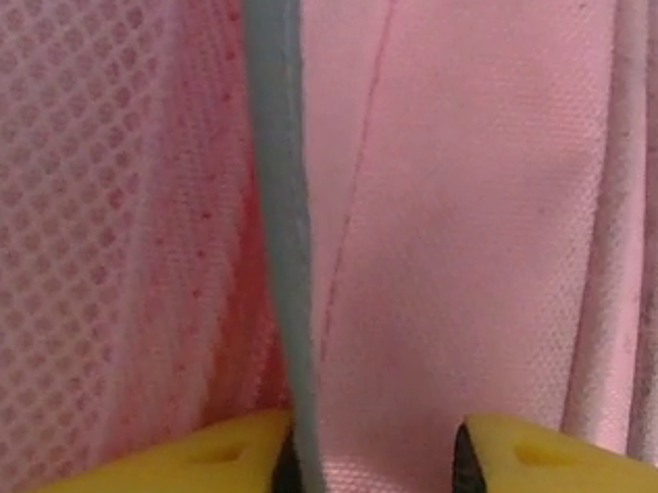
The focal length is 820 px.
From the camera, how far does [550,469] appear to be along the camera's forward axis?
7.7 centimetres

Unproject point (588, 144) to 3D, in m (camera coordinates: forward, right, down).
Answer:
(0.112, 0.036, -0.014)

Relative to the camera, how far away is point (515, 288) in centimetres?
11.0

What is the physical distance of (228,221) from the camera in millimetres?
95

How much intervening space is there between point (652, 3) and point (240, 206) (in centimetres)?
7.2

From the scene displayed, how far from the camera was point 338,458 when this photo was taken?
101 mm

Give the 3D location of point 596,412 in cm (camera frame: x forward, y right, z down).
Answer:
(11.7, 3.8, 2.3)

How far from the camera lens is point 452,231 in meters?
0.106

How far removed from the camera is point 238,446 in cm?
8.4

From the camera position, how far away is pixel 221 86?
9.2cm

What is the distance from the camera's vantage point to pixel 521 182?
0.109 m

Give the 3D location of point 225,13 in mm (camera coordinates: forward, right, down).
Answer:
(91, -12, -26)

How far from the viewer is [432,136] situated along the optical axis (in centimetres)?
10.4
